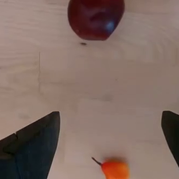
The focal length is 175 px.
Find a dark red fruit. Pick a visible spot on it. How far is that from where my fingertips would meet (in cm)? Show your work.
Where the fingertips would meet: pixel (110, 118), depth ≈ 10.9 cm
Dark red fruit: pixel (96, 14), depth ≈ 13.7 cm
Forward = object depth − fingertip depth = 13.7 − 10.9 = 2.8 cm
Right of the fingertips ≈ -0.8 cm
Down from the fingertips ≈ -7.7 cm
Total distance = √(forward² + right² + down²) = √(2.8² + (-0.8)² + (-7.7)²) = 8.2 cm
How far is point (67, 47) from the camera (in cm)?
18.6
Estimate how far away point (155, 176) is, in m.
0.23
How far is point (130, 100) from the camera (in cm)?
19.9
